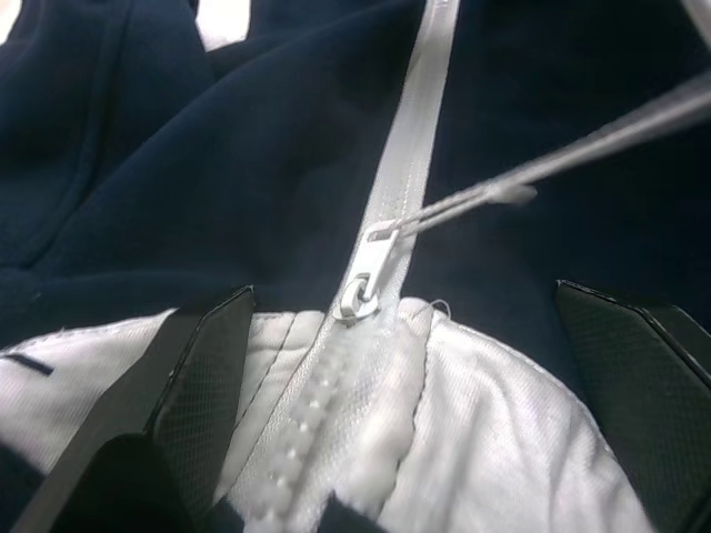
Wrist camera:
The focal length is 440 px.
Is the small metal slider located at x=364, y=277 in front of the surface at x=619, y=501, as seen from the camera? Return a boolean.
False
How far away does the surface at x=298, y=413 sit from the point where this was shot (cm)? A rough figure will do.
Somewhere near 8 cm.
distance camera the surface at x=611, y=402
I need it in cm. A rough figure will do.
Roughly 8 cm from the viewpoint.
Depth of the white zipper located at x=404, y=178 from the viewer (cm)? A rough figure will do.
I'd say 12 cm.
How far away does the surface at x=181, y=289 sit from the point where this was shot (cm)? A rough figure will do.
Approximately 10 cm.
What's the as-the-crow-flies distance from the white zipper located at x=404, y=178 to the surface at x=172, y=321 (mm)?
That's roughly 70 mm.
